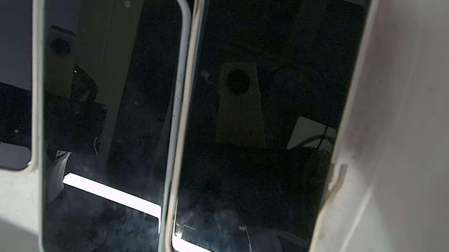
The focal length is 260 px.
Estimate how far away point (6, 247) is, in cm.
18.5
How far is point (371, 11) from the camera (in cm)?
11.6
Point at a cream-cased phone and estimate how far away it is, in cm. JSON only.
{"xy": [270, 114], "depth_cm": 12.9}
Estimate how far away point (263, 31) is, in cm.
12.4
